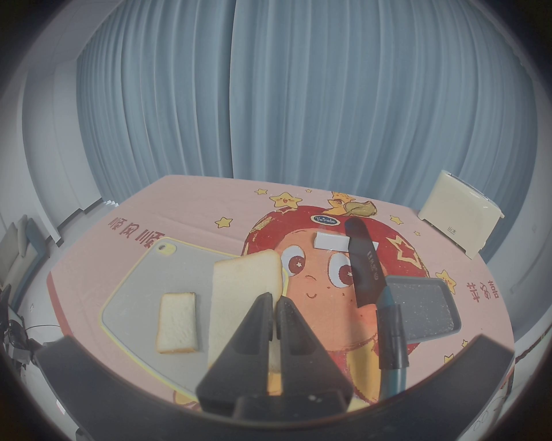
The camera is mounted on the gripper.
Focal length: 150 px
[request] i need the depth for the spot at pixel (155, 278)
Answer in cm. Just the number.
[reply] 18.2
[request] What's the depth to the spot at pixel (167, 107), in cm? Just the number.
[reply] 81.3
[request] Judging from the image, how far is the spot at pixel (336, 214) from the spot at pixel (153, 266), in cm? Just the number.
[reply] 38.7
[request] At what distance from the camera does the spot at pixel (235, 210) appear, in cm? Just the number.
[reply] 34.0
